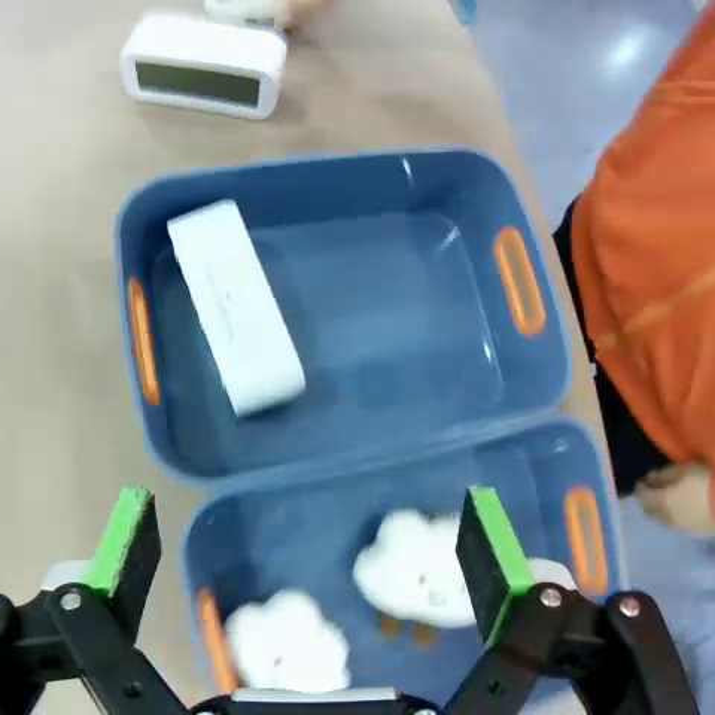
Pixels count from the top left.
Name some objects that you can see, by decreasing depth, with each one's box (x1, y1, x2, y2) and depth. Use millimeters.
1. blue plastic bin: [118, 150, 571, 489], 421 mm
2. white digital clock: [121, 12, 287, 119], 385 mm
3. blue plastic bin: [182, 422, 623, 705], 370 mm
4. white cloud plush toy: [353, 509, 475, 629], 328 mm
5. white rectangular box: [168, 201, 305, 416], 322 mm
6. white cloud plush toy: [225, 590, 350, 693], 312 mm

